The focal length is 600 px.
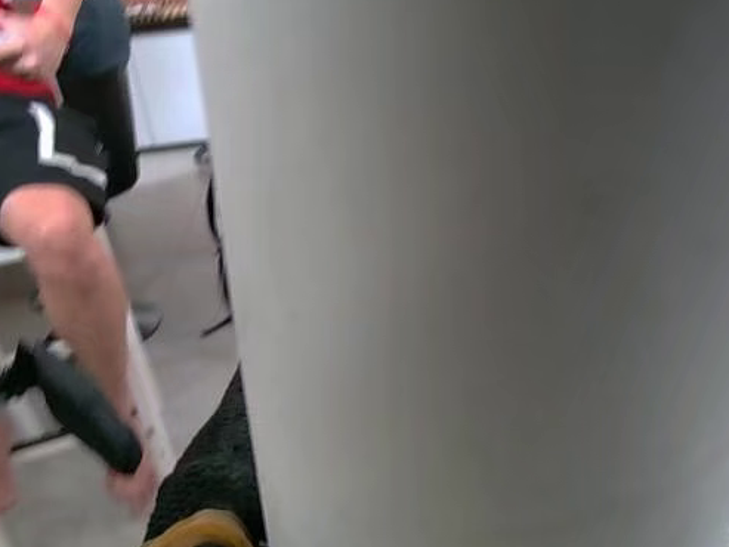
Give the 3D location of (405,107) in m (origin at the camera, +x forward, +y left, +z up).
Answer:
(0.041, -0.003, 0.011)

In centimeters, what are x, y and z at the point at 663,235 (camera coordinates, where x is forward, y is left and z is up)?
(4.2, -2.1, 0.3)

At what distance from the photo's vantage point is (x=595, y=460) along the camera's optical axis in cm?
4.8

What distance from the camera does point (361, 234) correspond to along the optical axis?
0.045 metres

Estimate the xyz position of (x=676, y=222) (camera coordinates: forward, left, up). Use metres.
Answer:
(0.042, -0.022, 0.004)

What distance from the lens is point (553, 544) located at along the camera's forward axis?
52 mm

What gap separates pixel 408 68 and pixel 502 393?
0.082 feet

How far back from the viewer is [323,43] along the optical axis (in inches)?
1.65

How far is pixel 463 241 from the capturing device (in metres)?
0.043

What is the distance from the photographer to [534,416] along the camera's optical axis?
4.6 cm

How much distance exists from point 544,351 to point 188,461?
0.049 meters

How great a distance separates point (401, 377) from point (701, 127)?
2.8 cm

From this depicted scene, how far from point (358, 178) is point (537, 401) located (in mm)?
22

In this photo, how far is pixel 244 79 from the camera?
4.7 cm

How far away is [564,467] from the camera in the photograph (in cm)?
4.8

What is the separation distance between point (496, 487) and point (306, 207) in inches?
1.10

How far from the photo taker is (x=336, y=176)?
1.75 inches

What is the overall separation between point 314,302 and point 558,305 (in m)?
0.019
